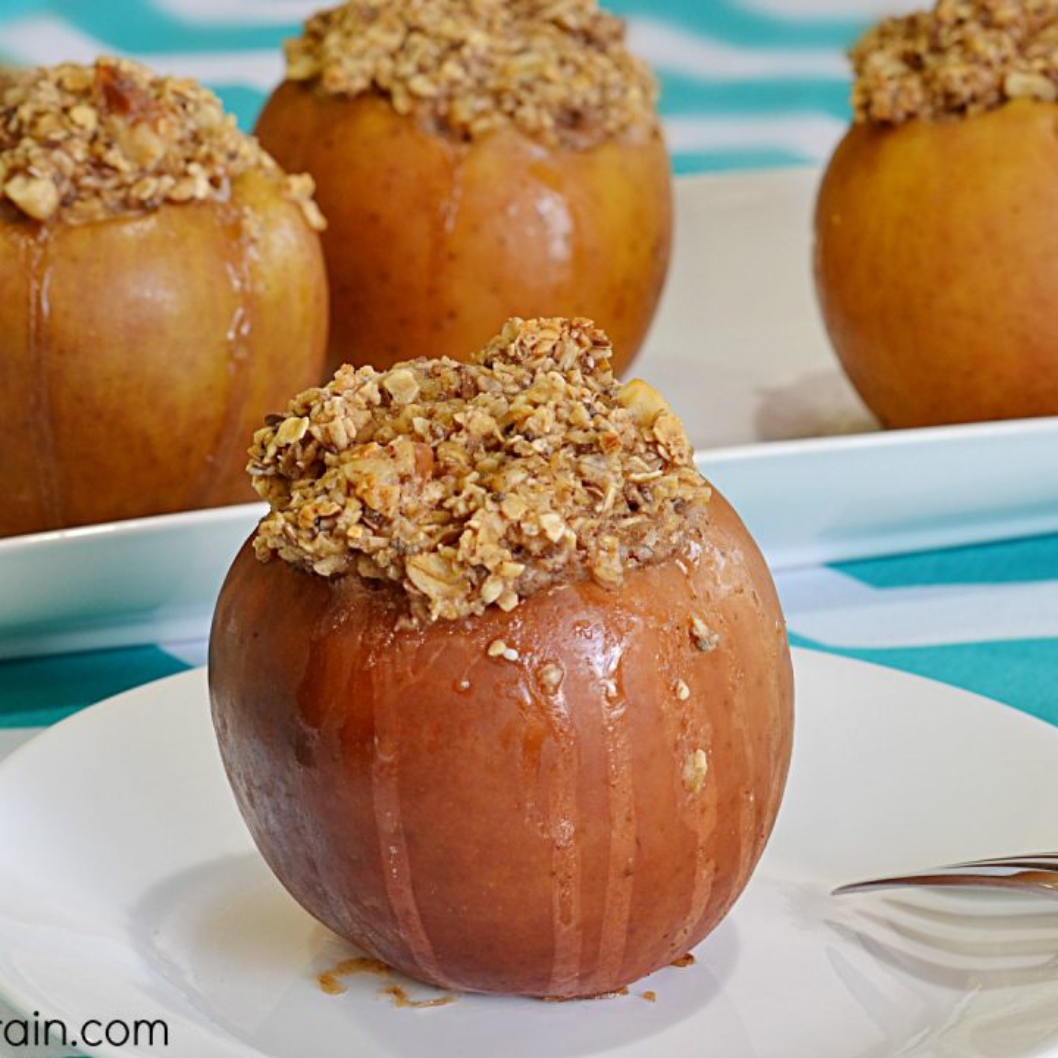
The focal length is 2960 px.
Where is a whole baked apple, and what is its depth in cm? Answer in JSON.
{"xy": [504, 673], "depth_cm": 37.7}
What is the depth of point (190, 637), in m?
0.544
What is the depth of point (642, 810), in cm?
38.4
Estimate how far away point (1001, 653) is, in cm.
53.2
